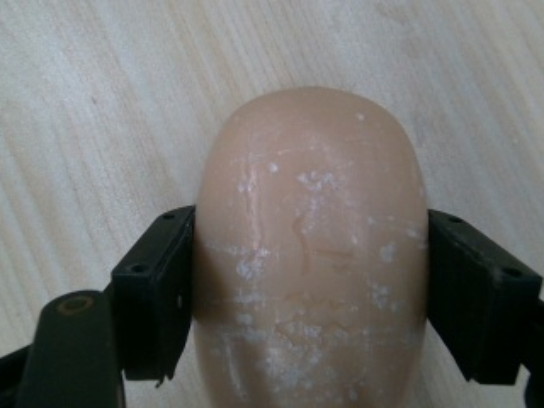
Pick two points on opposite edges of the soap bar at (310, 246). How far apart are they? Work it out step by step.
Real size: about 5.0 cm
Opposite edges: (194, 246), (425, 246)
Size in pixels = 425 - 194 = 231 px
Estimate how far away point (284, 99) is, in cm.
8.1
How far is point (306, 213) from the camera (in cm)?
7.3
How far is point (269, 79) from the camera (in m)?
0.108
